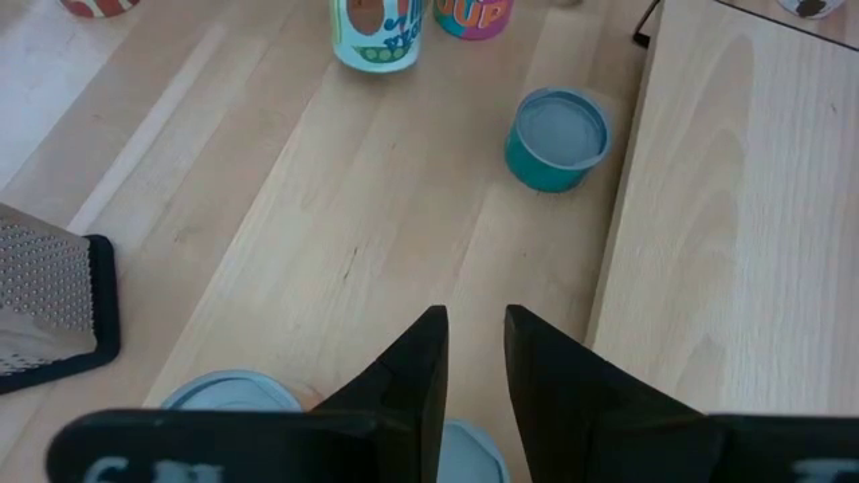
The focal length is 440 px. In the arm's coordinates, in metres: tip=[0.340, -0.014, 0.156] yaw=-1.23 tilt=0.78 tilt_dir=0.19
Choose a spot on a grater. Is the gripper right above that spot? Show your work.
Grater: at (40, 309)
Where the gripper would land: (411, 387)
Gap right in the picture ≈ -0.178 m
Gap up in the picture ≈ 0.027 m
Picture right, in the arm's axes = (cos(yaw), sin(yaw)) = (cos(-1.23), sin(-1.23)) = (0.334, -0.942)
Picture up, in the arm's axes = (-sin(yaw), cos(yaw)) = (0.942, 0.334)
Move = gap right · picture right + gap up · picture up = -0.178 · (0.334, -0.942) + 0.027 · (0.942, 0.334) = (-0.034, 0.177) m
Goal = tip + move = (0.340, -0.014) + (-0.034, 0.177) = (0.306, 0.163) m
Length of the move = √((-0.034)² + 0.177²) = 0.180 m
Lined up (within 0.02 m)? 0.180 ≥ 0.02, so no
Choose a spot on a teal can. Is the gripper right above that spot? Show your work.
Teal can: at (557, 134)
Where the gripper would land: (411, 387)
Gap right in the picture ≈ 0.090 m
Gap up in the picture ≈ 0.157 m
Picture right, in the arm's axes = (cos(yaw), sin(yaw)) = (cos(-1.23), sin(-1.23)) = (0.334, -0.942)
Picture up, in the arm's axes = (-sin(yaw), cos(yaw)) = (0.942, 0.334)
Move = gap right · picture right + gap up · picture up = 0.090 · (0.334, -0.942) + 0.157 · (0.942, 0.334) = (0.178, -0.032) m
Goal = tip + move = (0.340, -0.014) + (0.178, -0.032) = (0.518, -0.046) m
Length of the move = √(0.178² + (-0.032)²) = 0.181 m
Lined up (within 0.02 m)? 0.181 ≥ 0.02, so no
